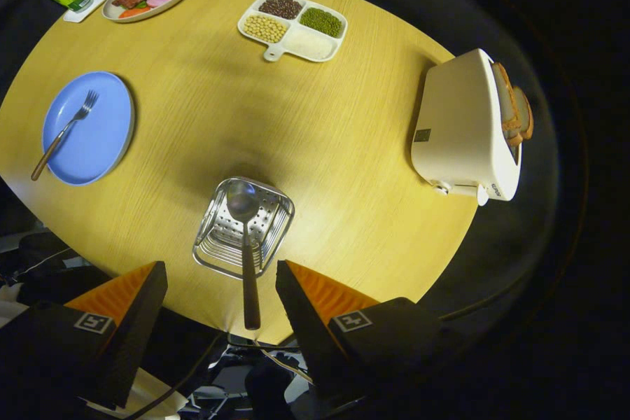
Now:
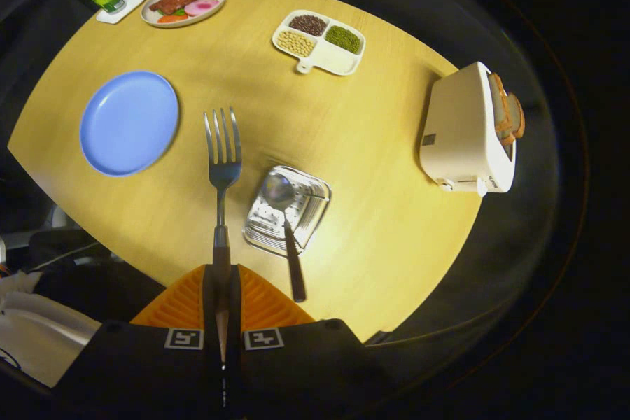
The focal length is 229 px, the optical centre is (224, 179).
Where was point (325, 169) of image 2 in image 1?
[299, 169]
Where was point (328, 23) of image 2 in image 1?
[304, 5]
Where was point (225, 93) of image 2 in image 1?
[184, 89]
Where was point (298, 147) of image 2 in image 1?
[267, 146]
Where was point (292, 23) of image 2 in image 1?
[262, 7]
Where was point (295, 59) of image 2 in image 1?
[263, 45]
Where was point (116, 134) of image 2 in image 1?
[77, 139]
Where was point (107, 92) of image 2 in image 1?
[66, 96]
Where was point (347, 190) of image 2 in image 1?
[326, 192]
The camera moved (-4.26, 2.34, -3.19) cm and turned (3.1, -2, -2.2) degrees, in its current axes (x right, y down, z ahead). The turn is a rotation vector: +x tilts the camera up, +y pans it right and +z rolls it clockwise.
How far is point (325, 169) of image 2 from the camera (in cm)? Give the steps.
In image 1: (299, 169)
Lens distortion: too large to triangulate
Depth ≈ 31.2 cm
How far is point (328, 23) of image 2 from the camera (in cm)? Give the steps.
In image 1: (304, 5)
Lens distortion: too large to triangulate
Depth ≈ 30.9 cm
